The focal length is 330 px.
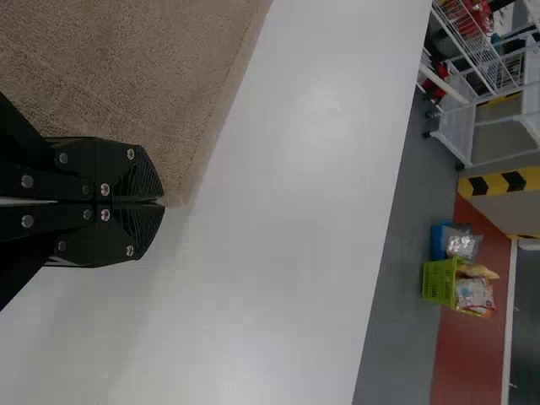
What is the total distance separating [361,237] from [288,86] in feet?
0.538

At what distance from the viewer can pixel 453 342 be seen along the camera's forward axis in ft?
6.180

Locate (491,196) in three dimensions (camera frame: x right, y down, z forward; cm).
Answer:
(131.5, -2.6, 199.1)

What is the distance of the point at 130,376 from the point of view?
204mm

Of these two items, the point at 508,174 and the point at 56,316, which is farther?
the point at 508,174

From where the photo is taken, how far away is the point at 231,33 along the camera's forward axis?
27.5 cm

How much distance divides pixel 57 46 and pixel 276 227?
0.636ft

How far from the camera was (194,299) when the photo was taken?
0.233 meters

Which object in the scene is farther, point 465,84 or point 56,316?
point 465,84

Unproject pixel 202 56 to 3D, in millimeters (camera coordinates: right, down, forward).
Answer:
(-55, -113, 258)

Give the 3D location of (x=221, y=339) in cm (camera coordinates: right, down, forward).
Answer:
(-3.8, 10.1, 24.0)

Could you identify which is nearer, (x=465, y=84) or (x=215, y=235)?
(x=215, y=235)

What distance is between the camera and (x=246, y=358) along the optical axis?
0.250 m

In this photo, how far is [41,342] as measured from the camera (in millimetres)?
181

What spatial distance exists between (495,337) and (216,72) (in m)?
2.645

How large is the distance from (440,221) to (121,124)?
2.040 m

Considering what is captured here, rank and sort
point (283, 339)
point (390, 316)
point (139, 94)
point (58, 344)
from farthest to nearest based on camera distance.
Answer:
1. point (390, 316)
2. point (283, 339)
3. point (139, 94)
4. point (58, 344)

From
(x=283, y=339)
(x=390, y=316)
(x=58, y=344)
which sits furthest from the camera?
(x=390, y=316)

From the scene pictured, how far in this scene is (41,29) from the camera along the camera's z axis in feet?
0.642

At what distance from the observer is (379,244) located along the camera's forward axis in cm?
35.0

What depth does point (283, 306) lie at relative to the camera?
0.274 metres

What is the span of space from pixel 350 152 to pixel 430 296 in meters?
1.625

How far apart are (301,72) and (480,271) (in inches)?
66.99
